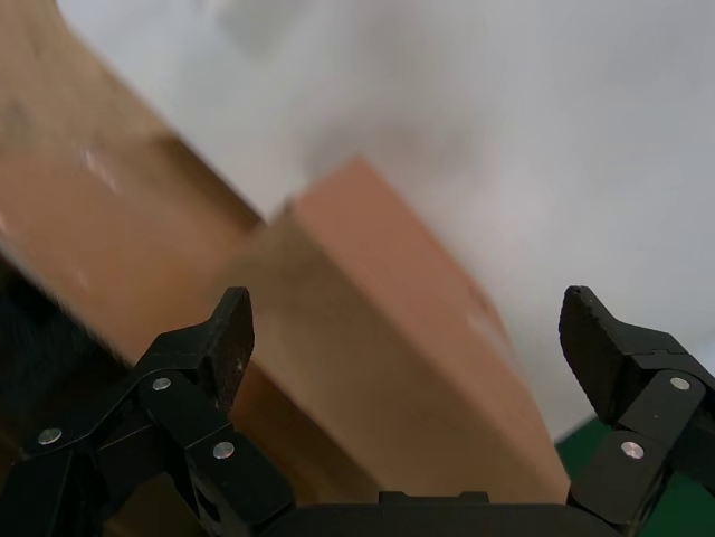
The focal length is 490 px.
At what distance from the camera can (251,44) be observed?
0.352 m

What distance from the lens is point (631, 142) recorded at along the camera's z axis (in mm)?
369

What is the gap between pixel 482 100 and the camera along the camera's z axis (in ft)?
1.190

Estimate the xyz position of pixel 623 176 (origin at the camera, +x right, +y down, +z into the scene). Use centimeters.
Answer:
(21.0, -7.3, 37.8)

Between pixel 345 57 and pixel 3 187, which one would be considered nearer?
pixel 3 187

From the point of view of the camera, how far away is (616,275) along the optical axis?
407 mm

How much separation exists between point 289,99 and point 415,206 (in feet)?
0.415

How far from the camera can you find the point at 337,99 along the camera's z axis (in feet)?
1.198

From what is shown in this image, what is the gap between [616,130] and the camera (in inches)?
14.43

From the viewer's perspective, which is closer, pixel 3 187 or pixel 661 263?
pixel 3 187

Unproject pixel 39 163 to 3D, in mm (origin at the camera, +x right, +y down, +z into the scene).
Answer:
(-166, -54, 256)

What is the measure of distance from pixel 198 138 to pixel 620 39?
31.9 cm

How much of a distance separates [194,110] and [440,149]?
0.618 ft

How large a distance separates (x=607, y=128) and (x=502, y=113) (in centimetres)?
8.2

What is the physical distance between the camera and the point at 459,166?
1.249 ft

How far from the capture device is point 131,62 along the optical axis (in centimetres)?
35.7

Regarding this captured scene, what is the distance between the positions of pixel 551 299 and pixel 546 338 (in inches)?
1.50

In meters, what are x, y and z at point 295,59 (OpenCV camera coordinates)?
(-0.045, -0.152, 0.355)

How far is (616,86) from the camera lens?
0.356m

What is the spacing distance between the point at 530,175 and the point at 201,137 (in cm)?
25.6
